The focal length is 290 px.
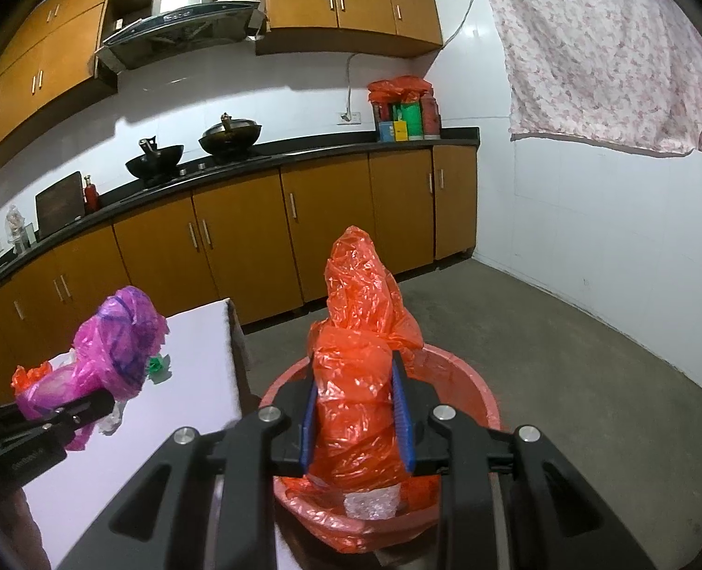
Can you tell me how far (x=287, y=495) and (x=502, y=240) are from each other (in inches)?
66.77

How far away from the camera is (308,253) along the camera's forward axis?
1288 mm

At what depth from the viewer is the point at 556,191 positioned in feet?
3.55

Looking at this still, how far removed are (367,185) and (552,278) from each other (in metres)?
1.09

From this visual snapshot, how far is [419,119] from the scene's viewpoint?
1.58 meters

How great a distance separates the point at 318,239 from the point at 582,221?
1.28 m

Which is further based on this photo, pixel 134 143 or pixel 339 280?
pixel 134 143

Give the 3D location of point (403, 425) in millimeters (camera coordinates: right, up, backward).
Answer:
(15, -42, -77)

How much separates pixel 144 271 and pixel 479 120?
1912mm

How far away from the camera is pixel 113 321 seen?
0.13 metres

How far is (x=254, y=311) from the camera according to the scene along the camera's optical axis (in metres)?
1.28

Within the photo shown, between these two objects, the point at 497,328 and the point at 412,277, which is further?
the point at 412,277

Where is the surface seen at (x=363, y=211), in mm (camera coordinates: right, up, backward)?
(58, 351, -1322)

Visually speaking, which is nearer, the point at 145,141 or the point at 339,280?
the point at 339,280

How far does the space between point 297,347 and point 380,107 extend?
1.52m

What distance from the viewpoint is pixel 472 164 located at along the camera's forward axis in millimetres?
1485

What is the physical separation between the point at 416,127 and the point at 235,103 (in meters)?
1.14

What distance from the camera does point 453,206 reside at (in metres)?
1.54

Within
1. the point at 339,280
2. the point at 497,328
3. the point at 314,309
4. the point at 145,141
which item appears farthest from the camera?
the point at 314,309

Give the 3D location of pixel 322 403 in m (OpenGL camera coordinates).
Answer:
(-0.010, -0.042, -0.095)

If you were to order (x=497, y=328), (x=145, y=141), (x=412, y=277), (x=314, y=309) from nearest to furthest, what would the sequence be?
(x=145, y=141) → (x=497, y=328) → (x=314, y=309) → (x=412, y=277)

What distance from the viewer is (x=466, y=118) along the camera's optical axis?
1437 millimetres

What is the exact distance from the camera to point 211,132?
107.6 centimetres
